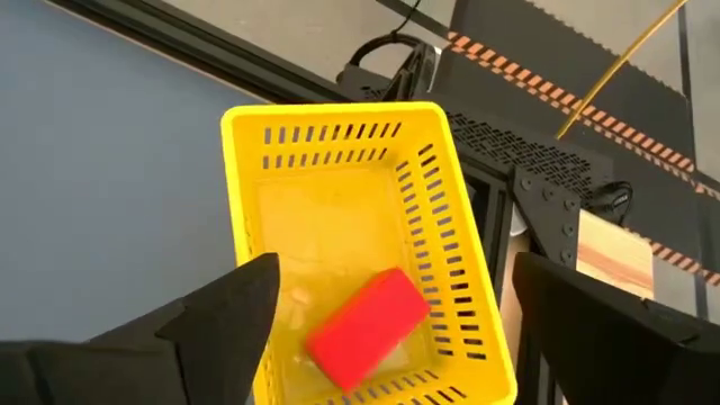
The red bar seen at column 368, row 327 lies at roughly 18.1 centimetres from the camera.
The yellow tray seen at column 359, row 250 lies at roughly 21.8 centimetres from the camera.
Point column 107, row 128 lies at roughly 19.5 centimetres from the camera.
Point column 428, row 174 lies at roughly 21.0 centimetres from the camera.
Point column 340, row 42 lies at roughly 130.7 centimetres from the camera.
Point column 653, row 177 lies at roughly 170.8 centimetres from the camera.
